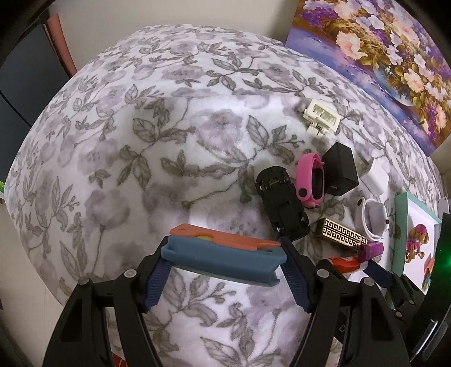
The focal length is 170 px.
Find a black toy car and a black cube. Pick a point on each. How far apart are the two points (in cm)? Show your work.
Black toy car: pixel (289, 218), depth ≈ 14.4 cm
Black cube: pixel (340, 171), depth ≈ 14.9 cm
Offset across the image ≈ 7.8 cm
Depth offset = 14.9 - 14.4 = 0.5 cm
Distance = √(offset across the image² + depth offset²) = √(7.8² + 0.5²) = 7.8 cm
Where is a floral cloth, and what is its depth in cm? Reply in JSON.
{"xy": [162, 134], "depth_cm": 19.1}
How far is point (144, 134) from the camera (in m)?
0.190
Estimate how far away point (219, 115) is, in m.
0.203
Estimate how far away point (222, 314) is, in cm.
13.8
